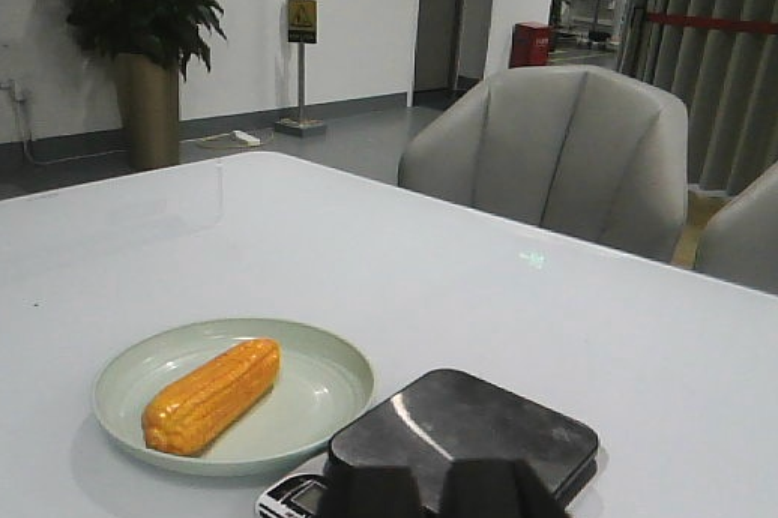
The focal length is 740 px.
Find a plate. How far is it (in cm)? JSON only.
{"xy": [320, 394], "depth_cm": 56.6}
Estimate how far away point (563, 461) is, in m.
0.462
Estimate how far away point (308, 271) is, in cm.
79.6
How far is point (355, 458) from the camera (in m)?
0.449
